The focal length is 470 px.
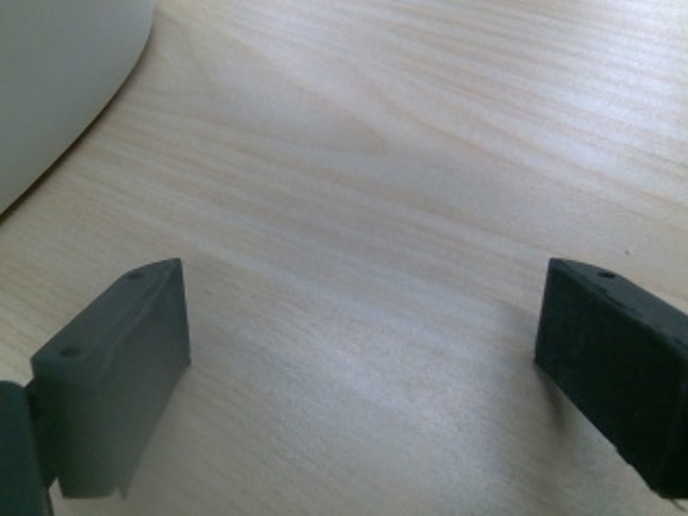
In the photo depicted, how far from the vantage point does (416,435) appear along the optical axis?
101mm

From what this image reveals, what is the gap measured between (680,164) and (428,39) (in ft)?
0.282

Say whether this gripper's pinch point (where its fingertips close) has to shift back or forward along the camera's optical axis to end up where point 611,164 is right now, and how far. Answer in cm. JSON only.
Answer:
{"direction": "forward", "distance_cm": 2.6}

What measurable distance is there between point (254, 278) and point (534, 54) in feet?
0.396

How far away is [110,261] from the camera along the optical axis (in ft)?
0.381

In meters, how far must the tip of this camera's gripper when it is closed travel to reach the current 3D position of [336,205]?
0.026

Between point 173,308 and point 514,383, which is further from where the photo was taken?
point 514,383

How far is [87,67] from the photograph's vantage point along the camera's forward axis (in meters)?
0.129

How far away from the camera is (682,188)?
0.444 feet

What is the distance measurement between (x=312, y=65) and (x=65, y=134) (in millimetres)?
78

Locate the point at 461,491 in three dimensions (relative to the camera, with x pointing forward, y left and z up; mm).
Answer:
(96, -24, -48)

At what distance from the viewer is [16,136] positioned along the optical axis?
4.58 inches

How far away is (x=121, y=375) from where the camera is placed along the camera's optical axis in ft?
0.211

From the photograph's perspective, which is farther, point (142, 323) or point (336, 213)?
point (336, 213)

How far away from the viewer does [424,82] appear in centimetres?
15.1

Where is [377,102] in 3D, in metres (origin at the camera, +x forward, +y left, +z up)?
(0.146, -0.010, 0.048)

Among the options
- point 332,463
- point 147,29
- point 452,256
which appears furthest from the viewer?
point 147,29

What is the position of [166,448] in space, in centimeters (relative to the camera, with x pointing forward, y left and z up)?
(9.6, 3.7, -4.0)

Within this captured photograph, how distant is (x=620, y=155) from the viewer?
14.0 cm

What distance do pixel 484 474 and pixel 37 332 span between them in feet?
0.346

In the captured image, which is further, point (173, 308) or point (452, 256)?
point (452, 256)

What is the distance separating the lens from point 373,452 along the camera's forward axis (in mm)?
99

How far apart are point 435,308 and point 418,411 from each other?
0.025 metres

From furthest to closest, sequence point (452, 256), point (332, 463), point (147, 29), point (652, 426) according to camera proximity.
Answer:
point (147, 29) → point (452, 256) → point (332, 463) → point (652, 426)

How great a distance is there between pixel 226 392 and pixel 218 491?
2.0cm

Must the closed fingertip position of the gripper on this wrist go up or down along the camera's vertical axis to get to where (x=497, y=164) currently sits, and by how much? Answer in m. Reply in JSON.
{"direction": "up", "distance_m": 0.033}

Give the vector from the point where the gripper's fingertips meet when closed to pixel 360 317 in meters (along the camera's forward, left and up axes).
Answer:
(0.000, 0.000, -0.008)
